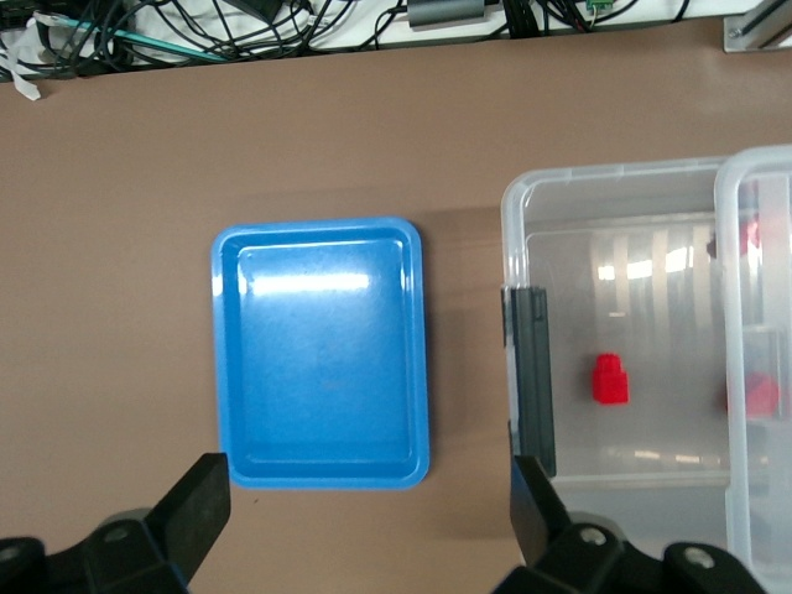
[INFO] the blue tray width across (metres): 0.263
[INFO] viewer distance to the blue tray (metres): 0.618
